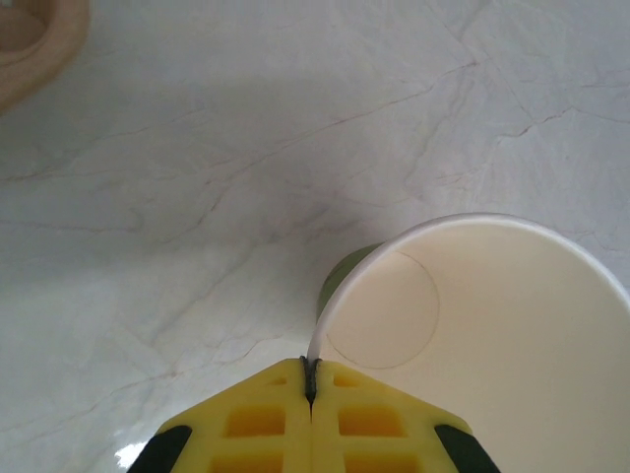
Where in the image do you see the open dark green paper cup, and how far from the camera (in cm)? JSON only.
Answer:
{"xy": [492, 326], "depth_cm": 14.4}

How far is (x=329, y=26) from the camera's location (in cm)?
19.9

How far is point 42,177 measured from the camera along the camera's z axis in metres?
0.16

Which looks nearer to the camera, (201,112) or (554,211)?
(201,112)

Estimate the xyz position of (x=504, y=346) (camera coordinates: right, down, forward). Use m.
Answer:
(0.070, 0.039, 0.139)

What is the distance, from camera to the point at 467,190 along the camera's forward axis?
0.23 m

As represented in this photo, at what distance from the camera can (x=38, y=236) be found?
0.517ft

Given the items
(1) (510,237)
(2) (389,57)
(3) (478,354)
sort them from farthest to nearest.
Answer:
(2) (389,57) > (3) (478,354) > (1) (510,237)

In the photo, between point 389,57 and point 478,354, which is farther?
point 389,57

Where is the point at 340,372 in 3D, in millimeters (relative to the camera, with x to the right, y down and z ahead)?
(7, 29, 83)

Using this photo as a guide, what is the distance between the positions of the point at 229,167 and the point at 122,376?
10.5 centimetres

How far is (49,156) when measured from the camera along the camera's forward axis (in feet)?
0.52

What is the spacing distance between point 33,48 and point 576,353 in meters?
0.19

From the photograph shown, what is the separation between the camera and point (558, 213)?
0.827ft

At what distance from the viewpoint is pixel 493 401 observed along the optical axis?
136 mm

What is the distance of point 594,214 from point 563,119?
6.8cm

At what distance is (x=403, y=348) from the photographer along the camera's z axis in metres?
0.19

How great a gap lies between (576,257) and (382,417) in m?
0.07
